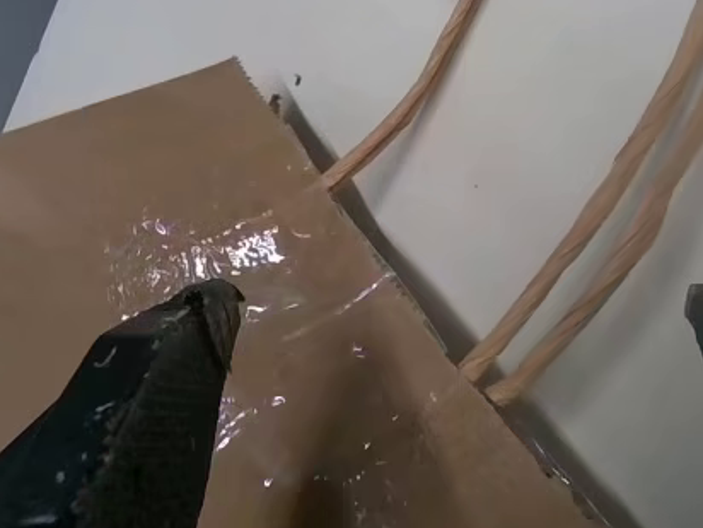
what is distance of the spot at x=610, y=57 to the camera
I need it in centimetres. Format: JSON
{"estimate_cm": 11.5}
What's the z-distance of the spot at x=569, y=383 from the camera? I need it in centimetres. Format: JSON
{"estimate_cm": 10.4}
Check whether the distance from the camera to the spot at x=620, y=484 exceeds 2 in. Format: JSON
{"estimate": true}
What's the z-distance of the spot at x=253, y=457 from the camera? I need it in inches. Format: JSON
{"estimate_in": 4.4}
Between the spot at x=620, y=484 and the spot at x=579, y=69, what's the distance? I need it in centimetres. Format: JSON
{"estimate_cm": 7.2}
